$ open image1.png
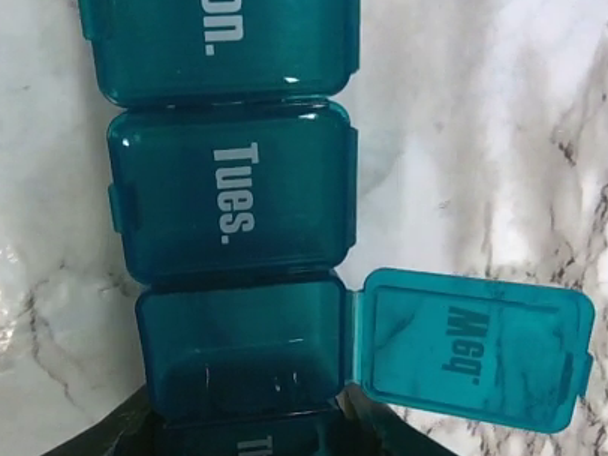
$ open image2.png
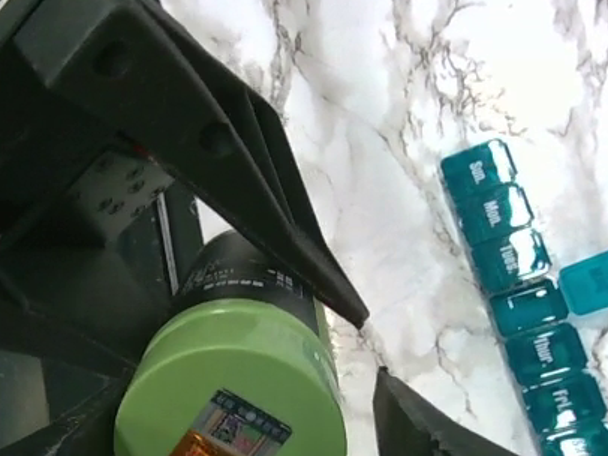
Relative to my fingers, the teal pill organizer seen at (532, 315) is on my right.
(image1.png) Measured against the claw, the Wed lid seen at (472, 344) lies right.
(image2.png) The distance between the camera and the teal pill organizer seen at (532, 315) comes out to 33 cm.
